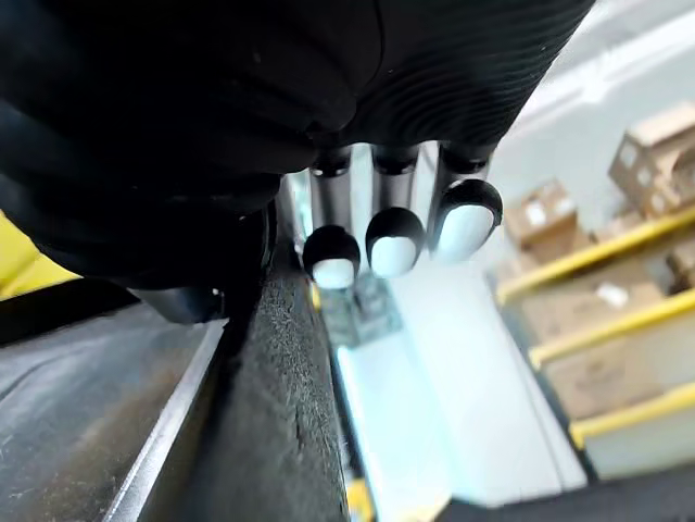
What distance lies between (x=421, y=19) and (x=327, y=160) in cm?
5.0

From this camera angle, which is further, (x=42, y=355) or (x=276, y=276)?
(x=42, y=355)

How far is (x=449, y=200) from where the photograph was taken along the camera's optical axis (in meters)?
0.117

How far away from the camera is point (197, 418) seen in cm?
5.4

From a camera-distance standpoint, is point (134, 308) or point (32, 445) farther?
point (134, 308)

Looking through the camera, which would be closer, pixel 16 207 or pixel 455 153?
pixel 16 207

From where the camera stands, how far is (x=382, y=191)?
0.419 feet

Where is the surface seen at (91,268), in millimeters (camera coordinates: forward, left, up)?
(73, 55, 2)

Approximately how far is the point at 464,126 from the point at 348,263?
59 mm

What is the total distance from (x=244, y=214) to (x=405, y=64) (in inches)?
1.73

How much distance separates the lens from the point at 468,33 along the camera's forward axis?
63mm

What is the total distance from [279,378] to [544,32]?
0.304 feet

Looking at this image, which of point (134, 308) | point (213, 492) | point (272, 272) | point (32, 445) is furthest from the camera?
point (134, 308)

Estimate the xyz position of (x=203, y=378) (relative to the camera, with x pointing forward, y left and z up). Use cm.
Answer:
(6.3, 2.6, -2.0)

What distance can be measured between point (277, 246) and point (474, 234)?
0.076m

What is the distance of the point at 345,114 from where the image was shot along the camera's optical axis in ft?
0.211

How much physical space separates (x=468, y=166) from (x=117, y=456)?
161 millimetres

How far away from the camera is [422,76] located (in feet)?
0.226

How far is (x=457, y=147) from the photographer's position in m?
0.103

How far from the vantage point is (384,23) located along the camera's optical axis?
0.059 meters

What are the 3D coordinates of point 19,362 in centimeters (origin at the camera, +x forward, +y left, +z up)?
(24.4, 24.1, -6.6)

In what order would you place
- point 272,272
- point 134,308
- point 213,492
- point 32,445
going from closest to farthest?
point 213,492, point 272,272, point 32,445, point 134,308

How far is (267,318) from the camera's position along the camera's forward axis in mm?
85
